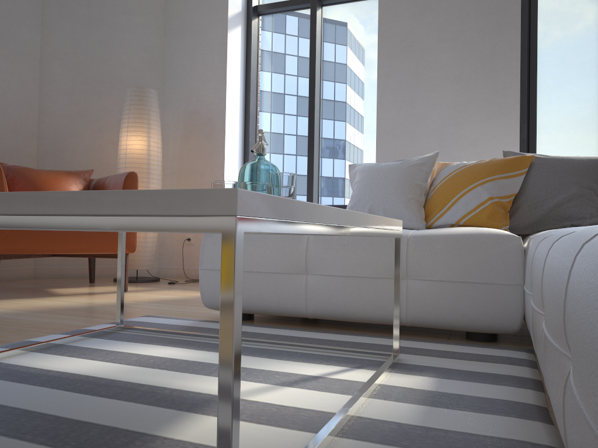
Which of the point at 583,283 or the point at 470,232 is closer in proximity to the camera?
the point at 583,283

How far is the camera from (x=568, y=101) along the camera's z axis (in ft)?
12.7

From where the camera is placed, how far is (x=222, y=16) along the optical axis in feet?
14.6

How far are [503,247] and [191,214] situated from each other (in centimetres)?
151

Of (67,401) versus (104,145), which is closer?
(67,401)

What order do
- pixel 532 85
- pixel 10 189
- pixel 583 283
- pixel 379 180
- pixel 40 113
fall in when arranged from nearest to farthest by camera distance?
pixel 583 283
pixel 379 180
pixel 10 189
pixel 532 85
pixel 40 113

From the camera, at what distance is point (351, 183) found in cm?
300

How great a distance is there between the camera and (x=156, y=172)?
4.14 metres

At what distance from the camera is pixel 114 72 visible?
448 centimetres

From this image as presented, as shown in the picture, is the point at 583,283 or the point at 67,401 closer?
the point at 583,283

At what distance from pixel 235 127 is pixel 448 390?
3625 millimetres

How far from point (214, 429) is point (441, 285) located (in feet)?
3.84

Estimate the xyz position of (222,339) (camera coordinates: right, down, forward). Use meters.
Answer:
(-0.09, 0.14, 0.61)

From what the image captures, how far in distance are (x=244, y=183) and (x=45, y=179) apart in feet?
8.43

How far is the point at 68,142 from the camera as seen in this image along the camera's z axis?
4.33 metres

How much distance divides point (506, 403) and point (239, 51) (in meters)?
4.07

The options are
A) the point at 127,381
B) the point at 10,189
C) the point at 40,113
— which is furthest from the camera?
the point at 40,113

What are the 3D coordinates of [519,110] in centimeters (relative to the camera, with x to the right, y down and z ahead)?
(151, -78, 356)

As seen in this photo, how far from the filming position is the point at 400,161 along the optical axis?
2.87m

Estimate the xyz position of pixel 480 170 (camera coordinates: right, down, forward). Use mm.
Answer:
(888, -264, 2535)

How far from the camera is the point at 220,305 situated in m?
0.61

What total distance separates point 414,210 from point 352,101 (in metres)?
2.15

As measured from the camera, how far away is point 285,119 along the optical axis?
4.71m
